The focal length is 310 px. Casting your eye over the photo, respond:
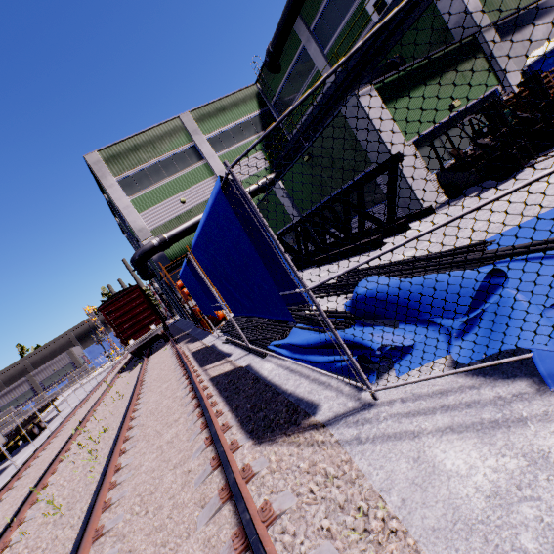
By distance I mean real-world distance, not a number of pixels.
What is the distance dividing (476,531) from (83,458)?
9849 mm

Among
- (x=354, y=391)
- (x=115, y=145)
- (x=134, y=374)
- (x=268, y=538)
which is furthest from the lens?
(x=115, y=145)

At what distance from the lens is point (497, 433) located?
2.56 meters

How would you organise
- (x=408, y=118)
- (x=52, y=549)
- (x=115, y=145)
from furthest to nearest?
(x=115, y=145), (x=408, y=118), (x=52, y=549)

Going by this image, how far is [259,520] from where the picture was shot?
287 cm

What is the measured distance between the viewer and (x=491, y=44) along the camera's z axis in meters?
14.1

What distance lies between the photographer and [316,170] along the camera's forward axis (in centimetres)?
1557

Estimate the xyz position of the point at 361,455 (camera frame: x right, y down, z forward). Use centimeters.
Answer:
(81, 175, 314)

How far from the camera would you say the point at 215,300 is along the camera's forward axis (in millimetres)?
9949

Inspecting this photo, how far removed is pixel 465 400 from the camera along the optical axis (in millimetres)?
3032

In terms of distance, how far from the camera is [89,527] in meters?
4.37

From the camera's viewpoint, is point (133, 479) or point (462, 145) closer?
point (133, 479)

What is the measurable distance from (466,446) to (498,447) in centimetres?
23

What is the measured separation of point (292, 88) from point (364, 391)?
26.9 metres

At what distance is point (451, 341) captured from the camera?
3.66 m

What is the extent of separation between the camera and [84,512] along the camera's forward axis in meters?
5.11

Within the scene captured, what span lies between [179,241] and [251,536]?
23481mm

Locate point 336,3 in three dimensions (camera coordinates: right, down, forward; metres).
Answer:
(3.50, -16.32, 18.42)

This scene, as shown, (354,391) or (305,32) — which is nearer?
(354,391)

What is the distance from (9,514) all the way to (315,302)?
976cm

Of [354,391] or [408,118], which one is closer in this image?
[354,391]

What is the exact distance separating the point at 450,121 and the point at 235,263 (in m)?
13.1

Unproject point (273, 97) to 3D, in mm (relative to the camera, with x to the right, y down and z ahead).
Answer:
(-399, -15430, 26438)
